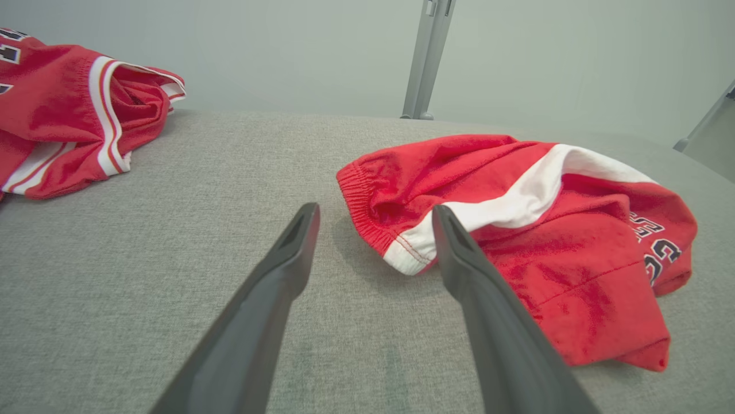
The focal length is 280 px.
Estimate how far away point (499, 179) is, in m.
0.196
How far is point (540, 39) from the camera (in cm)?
66.4
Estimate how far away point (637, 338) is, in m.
0.141
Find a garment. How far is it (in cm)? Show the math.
Pixel: (517, 230)
Endpoints: (385, 148), (656, 296)
Apparent span = √((656 - 385)² + (296 - 148)²) = 309 px
Real span ≈ 17.9 cm
Distance from the camera = focal length × real span / apparent span = 280 × 17.9 / 309 = 16.2 cm
